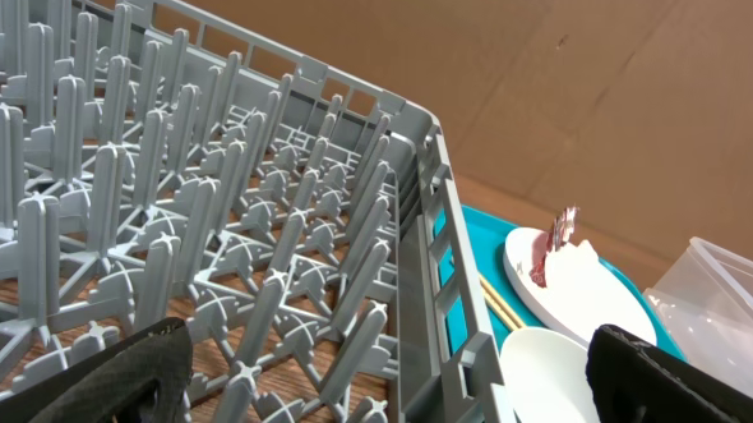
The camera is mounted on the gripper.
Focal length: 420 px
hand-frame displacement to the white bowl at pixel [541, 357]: Right by 119 mm, down by 188 mm, forward by 166 mm
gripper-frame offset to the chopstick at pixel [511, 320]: Right by 110 mm, down by 202 mm, forward by 223 mm
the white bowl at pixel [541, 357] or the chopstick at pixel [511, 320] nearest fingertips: The white bowl
